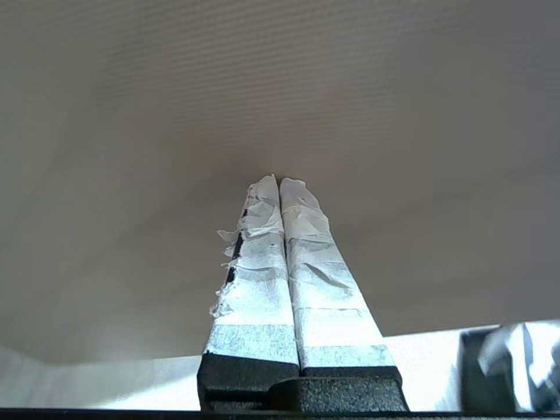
### How far away does the surface at (57, 390) sit from the point where this was shot? Reply in plain English.
The surface at (57, 390) lies at roughly 26.2 inches from the camera.

### Given 10 inches, is the surface at (60, 391) nearer the camera than that?
no

### Where along the depth axis is the surface at (25, 369), counting from the camera? Reply in plain English.
The distance from the camera to the surface at (25, 369) is 25.2 inches.

### From where this photo was taken, how far away is the surface at (45, 402)? Reply in plain English.
From the lens, the surface at (45, 402) is about 25.3 inches away.

### Based on this photo, what's the distance between the surface at (45, 402) and the surface at (92, 391)? Reply in plain English.
As the crow flies, the surface at (45, 402) to the surface at (92, 391) is 3.4 inches.

